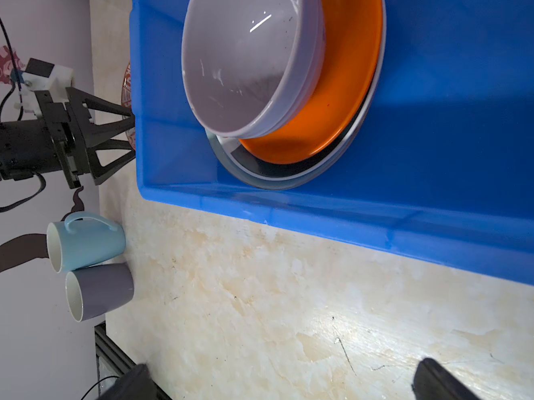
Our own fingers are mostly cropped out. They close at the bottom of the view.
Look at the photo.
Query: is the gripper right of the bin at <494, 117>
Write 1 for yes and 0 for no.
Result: 0
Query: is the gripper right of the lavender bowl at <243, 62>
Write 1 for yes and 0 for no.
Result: 1
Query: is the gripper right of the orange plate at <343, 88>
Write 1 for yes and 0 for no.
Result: 0
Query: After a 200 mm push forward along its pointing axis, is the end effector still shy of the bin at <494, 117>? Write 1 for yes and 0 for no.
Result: 0
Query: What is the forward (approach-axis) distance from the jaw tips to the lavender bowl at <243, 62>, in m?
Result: 0.19 m
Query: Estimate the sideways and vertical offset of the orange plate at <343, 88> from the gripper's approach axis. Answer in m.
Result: 0.04 m to the right and 0.08 m up
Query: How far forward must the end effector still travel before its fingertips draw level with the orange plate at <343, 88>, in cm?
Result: 15 cm
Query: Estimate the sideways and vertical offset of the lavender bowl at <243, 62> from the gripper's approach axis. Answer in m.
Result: 0.03 m to the left and 0.10 m up
